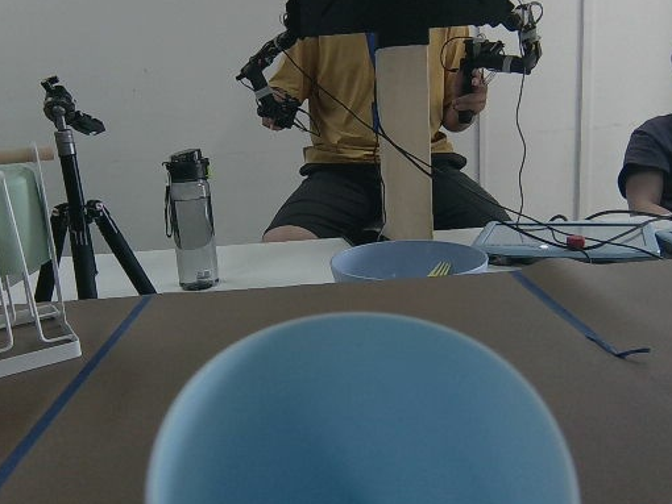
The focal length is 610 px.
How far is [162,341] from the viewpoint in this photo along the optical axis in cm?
53.8

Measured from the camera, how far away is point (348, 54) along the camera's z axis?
64.28 inches

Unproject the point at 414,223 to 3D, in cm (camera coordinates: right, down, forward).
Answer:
(16.2, -6.0, 127.3)

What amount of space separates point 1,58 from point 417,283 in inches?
90.21

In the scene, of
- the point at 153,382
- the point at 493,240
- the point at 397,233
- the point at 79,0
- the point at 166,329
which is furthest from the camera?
the point at 79,0

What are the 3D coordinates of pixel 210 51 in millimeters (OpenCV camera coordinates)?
(-495, -789, 2381)

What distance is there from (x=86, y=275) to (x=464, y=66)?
0.981 meters

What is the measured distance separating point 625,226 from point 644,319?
27.21 inches

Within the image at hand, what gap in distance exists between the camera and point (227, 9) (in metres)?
2.349

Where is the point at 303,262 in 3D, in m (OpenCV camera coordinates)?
(-0.062, 0.020, 1.168)

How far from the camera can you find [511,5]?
120.0cm

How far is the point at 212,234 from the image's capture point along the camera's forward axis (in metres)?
1.037

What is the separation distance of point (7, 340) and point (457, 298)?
41.8 centimetres

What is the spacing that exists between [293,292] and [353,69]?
1.124 metres

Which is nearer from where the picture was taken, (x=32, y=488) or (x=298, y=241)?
(x=32, y=488)

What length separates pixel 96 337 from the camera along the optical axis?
0.554m

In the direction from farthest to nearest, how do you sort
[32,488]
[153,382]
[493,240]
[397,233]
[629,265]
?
[397,233] → [493,240] → [629,265] → [153,382] → [32,488]

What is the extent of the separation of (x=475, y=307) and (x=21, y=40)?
7.711ft

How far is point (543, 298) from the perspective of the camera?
1.932 feet

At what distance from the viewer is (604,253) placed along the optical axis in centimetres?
100.6

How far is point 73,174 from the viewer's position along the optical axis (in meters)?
0.793

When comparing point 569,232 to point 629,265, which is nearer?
point 629,265

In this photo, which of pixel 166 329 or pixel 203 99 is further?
pixel 203 99
